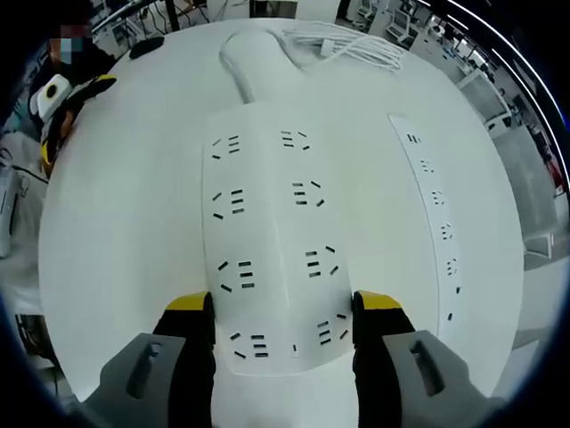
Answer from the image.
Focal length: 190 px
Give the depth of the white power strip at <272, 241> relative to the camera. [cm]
About 10.3 cm
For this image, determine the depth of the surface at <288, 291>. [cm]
About 9.4 cm
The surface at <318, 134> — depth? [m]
About 0.171 m
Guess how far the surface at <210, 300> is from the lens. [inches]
About 3.6 in
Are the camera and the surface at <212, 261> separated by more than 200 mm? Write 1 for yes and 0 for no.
0
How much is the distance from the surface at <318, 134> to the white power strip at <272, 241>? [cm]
About 12.2 cm
